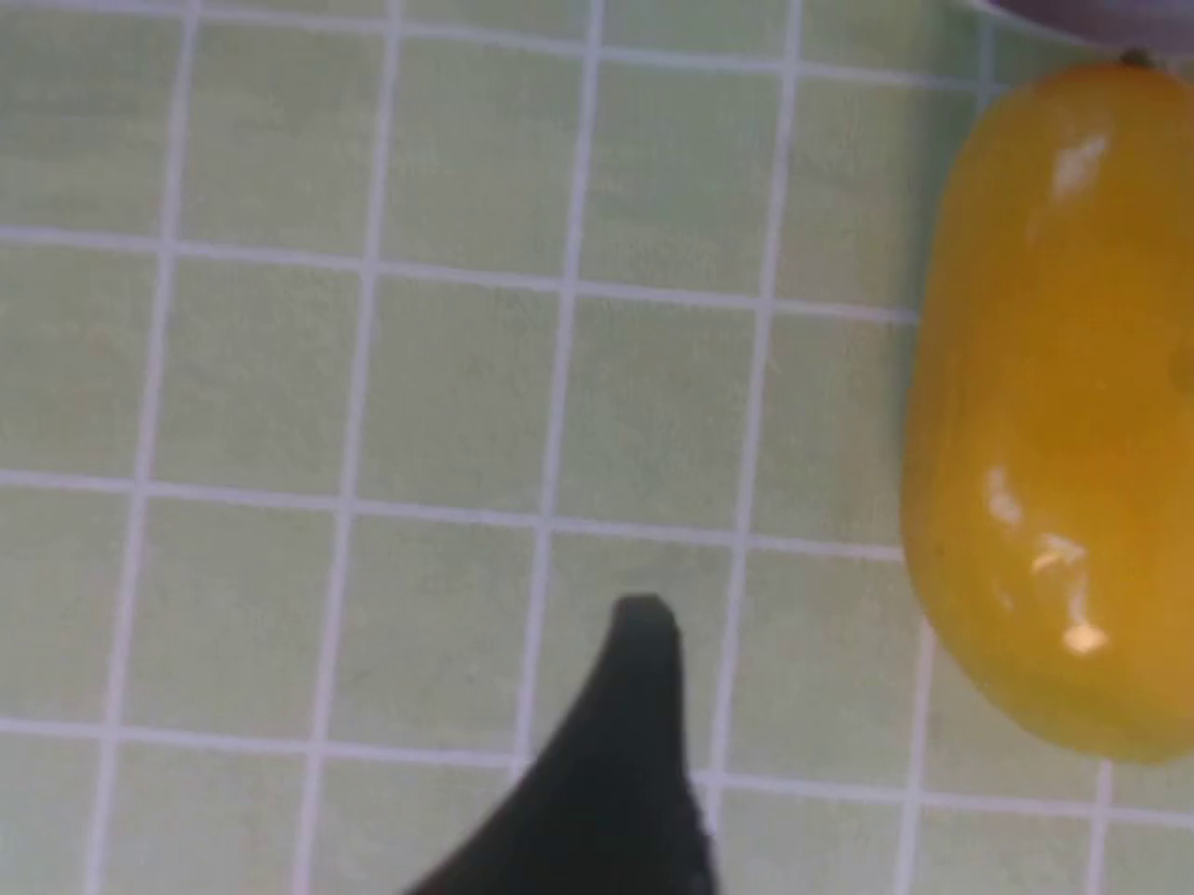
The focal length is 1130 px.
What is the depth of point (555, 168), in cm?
23.9
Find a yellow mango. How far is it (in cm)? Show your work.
Position in the image: (1047, 513)
Endpoints: (1047, 79), (1047, 739)
Apparent span = 739 - 79 = 660 px
True span ≈ 12.0 cm
Depth = focal length × true span / apparent span = 1130 × 12.0 / 660 = 20.5 cm
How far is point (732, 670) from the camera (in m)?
0.24
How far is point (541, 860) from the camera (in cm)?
7.5
